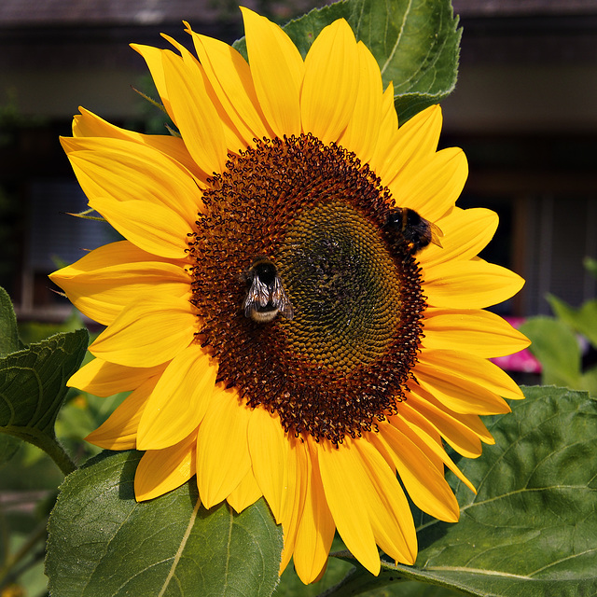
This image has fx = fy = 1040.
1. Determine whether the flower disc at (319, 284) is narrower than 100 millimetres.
Yes.
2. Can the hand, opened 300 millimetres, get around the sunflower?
Yes.
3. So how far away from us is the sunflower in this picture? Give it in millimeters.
281 millimetres.
